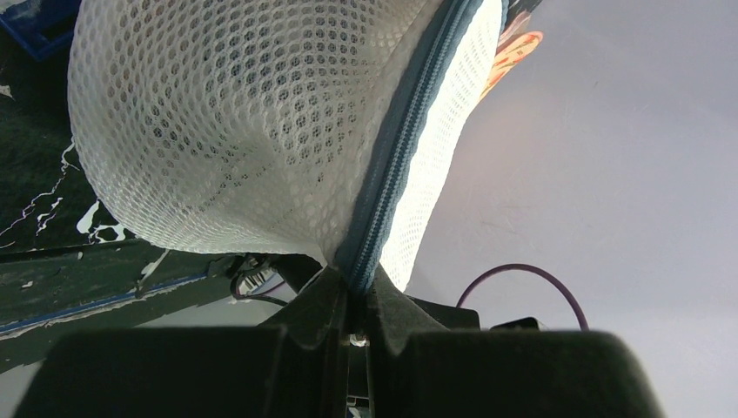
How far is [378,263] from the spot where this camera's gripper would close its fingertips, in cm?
3.6

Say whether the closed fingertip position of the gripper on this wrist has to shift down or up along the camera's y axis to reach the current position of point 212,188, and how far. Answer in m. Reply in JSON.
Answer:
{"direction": "up", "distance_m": 0.027}

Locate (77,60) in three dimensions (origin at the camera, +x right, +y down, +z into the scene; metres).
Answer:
(-0.097, -0.052, 0.126)

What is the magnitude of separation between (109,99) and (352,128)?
0.288ft

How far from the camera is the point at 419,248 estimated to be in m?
0.756

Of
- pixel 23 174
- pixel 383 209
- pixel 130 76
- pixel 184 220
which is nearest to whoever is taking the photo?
pixel 383 209

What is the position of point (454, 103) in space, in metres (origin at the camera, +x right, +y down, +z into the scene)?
(0.041, -0.049, 0.168)

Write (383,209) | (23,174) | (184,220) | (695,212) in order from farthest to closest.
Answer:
1. (695,212)
2. (23,174)
3. (184,220)
4. (383,209)

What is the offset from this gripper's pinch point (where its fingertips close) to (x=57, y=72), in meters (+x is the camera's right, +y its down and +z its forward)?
(-0.125, -0.076, 0.006)

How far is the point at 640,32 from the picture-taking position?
2.001ft

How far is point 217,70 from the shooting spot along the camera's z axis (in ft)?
0.388

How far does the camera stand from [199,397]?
30mm

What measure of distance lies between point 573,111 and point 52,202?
71.8cm

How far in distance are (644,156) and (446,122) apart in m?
0.619

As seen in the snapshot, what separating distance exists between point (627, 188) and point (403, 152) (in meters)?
0.682

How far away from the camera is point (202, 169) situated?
0.135 metres

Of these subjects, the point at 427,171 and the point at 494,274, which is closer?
the point at 427,171

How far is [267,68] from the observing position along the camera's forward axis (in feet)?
0.383

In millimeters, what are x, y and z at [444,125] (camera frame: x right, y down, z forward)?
(38, -40, 172)

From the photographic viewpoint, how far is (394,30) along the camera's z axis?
0.115 meters

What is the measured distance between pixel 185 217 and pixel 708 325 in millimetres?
789

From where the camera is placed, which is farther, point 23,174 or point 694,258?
point 694,258

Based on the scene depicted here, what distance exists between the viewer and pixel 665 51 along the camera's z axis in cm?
59.9

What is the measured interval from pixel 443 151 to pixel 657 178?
0.613 meters

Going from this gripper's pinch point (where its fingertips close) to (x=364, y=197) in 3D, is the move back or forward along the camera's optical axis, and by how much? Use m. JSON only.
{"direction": "back", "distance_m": 0.046}

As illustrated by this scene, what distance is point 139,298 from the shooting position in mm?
334

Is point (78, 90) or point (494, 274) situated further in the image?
point (494, 274)
